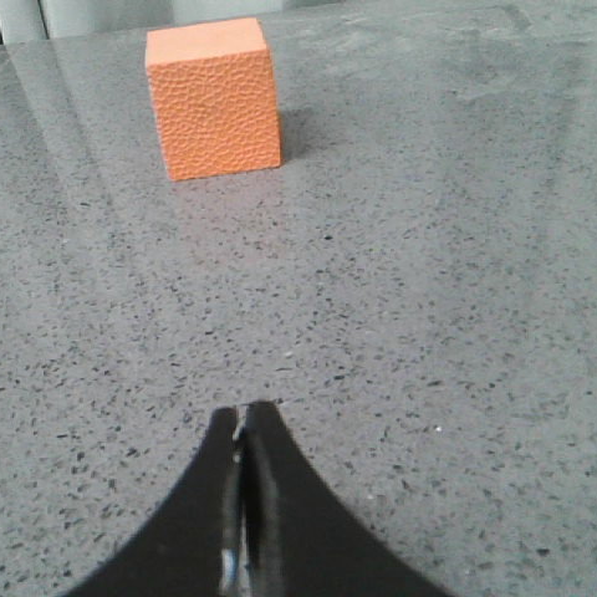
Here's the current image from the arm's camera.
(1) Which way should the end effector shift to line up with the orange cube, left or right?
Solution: left
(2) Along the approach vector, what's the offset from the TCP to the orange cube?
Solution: 20.8cm
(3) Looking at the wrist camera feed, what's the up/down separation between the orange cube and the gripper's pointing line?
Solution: up by 5.2cm
